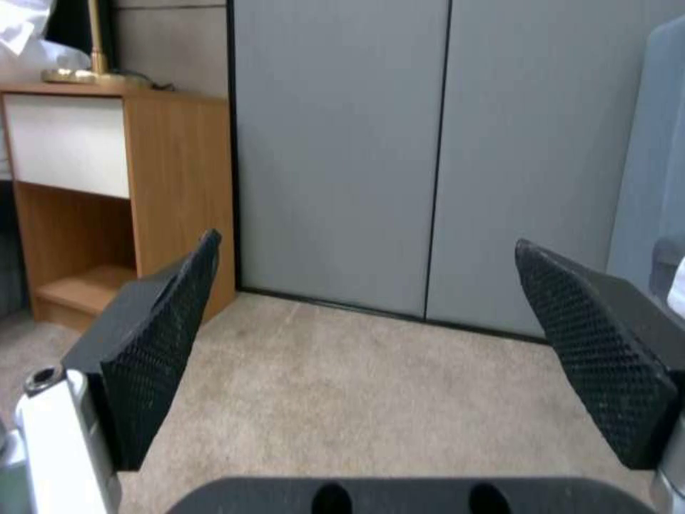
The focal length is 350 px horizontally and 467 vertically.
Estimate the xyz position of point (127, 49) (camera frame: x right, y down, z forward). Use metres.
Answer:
(-0.623, -0.459, 0.999)

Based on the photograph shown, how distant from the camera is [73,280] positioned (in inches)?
36.22

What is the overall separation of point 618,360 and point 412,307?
36.07 inches

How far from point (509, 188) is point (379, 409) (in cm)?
52.2

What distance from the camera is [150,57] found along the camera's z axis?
3.242 feet

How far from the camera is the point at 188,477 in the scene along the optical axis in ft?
1.73

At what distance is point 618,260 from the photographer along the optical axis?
743 mm

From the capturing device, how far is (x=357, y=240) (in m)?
0.98

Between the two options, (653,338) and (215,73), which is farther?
(215,73)

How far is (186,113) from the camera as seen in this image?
789 millimetres

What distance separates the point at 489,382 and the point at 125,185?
2.708 ft

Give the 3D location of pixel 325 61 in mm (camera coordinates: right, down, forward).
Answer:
(-43, -390, 903)

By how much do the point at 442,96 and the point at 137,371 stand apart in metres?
0.89

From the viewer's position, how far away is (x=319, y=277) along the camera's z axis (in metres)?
1.03

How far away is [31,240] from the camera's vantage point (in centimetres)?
85.2

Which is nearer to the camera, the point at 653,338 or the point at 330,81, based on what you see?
the point at 653,338

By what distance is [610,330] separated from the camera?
0.08 m

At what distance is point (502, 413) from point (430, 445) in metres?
0.18

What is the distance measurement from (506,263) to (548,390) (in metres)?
0.25

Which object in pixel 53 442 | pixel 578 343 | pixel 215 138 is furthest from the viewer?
pixel 215 138

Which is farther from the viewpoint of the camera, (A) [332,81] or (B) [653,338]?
(A) [332,81]

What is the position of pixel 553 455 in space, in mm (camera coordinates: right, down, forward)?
(365, 252, 596)

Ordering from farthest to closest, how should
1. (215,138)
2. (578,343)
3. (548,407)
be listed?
(215,138) → (548,407) → (578,343)
